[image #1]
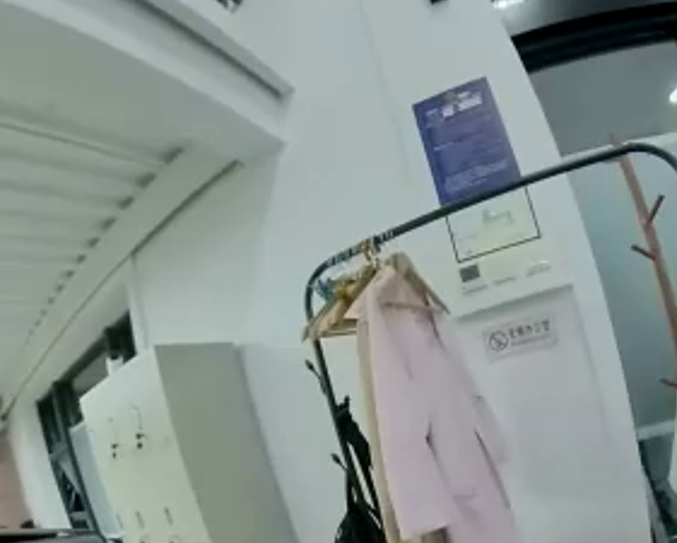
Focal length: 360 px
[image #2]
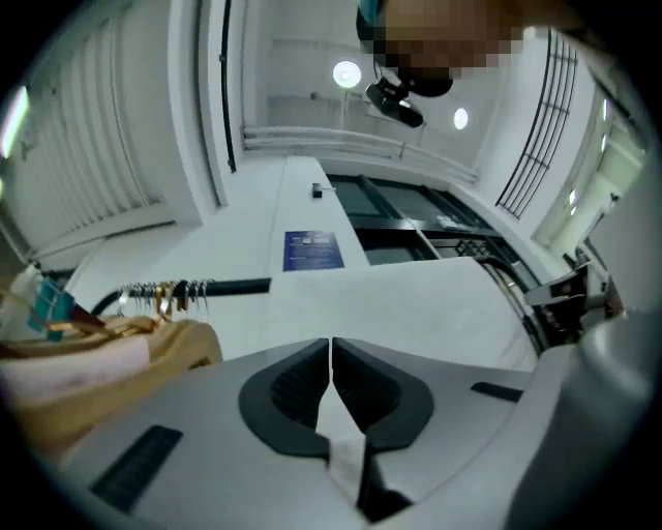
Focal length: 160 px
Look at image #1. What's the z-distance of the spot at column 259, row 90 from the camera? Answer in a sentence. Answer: Seen from the camera, the spot at column 259, row 90 lies at a depth of 180 centimeters.
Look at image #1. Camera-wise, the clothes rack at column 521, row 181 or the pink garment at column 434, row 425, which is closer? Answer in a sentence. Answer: Out of the clothes rack at column 521, row 181 and the pink garment at column 434, row 425, closest to the camera is the pink garment.
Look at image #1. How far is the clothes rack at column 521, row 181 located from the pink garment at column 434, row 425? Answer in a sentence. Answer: The clothes rack at column 521, row 181 and the pink garment at column 434, row 425 are 61 centimeters apart.
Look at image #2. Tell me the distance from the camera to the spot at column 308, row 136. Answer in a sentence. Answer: The range from the camera to the spot at column 308, row 136 is 252 centimeters.
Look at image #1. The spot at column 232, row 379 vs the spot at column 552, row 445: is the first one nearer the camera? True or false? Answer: false
